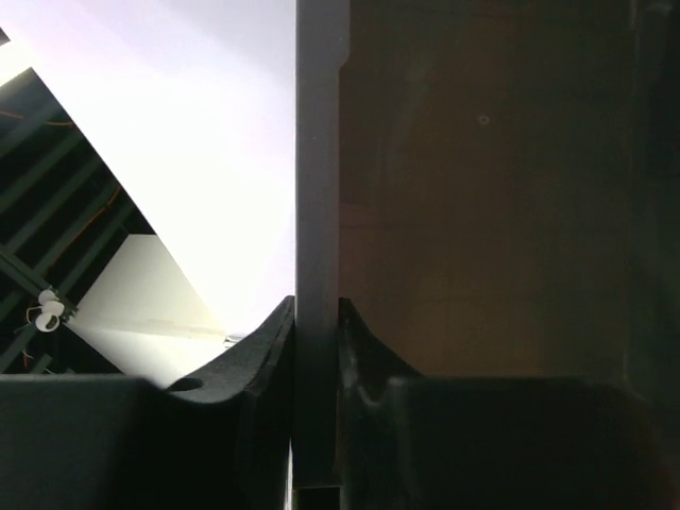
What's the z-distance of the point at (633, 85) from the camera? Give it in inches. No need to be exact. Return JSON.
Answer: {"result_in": 9}
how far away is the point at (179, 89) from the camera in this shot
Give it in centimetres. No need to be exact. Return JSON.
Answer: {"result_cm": 60}
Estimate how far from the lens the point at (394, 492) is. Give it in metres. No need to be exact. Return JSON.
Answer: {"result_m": 0.03}
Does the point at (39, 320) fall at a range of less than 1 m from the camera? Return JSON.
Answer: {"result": false}
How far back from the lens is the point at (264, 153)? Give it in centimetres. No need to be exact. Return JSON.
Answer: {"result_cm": 66}
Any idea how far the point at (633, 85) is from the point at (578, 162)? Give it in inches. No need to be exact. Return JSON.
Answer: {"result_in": 2}
